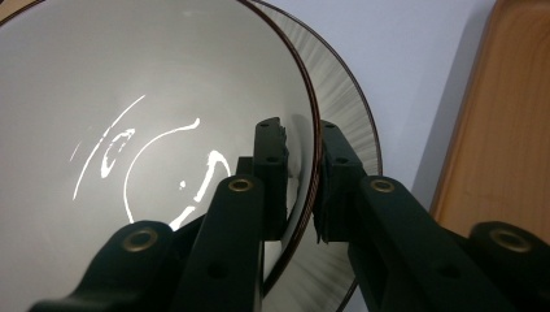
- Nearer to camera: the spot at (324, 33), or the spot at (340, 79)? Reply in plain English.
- The spot at (340, 79), I think.
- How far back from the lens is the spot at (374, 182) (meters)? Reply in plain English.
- Estimated at 0.077 m.
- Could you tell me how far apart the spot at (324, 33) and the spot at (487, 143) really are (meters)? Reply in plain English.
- It comes to 0.107 m.
